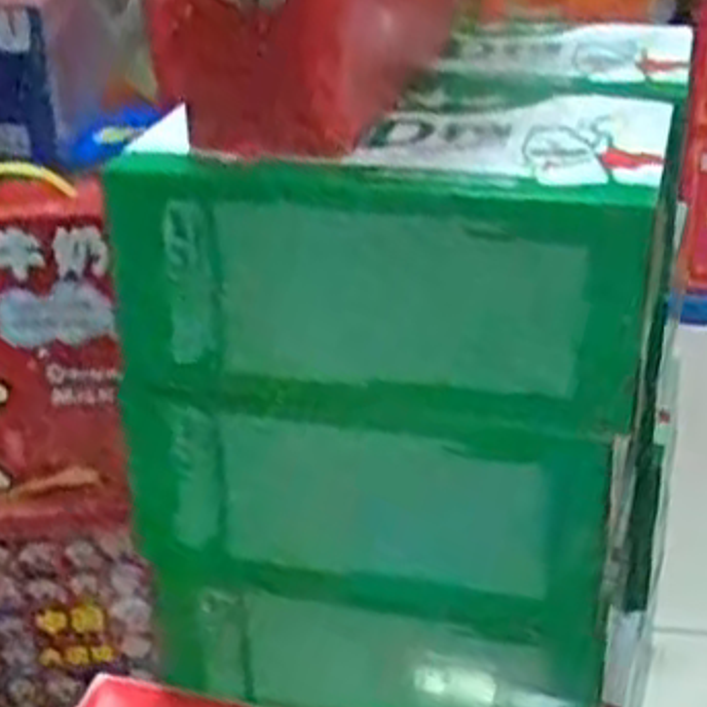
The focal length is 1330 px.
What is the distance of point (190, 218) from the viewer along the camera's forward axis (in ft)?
2.658

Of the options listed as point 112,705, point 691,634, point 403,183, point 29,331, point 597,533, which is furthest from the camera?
point 691,634

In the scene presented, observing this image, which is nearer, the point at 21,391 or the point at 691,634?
the point at 21,391

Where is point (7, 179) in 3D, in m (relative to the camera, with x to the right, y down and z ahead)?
(-0.284, -0.141, 1.112)

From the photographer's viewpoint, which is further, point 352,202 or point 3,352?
point 3,352

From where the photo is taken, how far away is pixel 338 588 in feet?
3.081

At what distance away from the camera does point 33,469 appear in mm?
1196

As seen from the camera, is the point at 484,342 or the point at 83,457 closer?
the point at 484,342

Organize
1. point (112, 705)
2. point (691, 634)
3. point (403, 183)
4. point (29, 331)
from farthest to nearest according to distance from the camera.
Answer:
point (691, 634) > point (29, 331) > point (112, 705) > point (403, 183)

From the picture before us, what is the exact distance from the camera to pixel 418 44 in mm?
897

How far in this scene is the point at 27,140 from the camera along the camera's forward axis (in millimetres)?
2222

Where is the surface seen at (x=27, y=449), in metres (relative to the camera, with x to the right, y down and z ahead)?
(-0.289, 0.085, 1.184)

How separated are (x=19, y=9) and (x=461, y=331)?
1504mm

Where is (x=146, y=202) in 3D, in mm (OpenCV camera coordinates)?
(-124, -90, 812)

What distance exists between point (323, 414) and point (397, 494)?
0.077 meters

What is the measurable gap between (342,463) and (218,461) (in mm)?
84

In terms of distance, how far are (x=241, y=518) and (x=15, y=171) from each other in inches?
14.94

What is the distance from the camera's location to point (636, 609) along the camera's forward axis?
115.8cm

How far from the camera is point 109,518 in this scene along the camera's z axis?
119.7 centimetres

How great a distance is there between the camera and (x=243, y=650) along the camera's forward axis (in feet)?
3.234

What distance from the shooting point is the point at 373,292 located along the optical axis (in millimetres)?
822

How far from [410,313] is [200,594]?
0.285 metres

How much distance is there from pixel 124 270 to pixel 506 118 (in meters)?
0.271
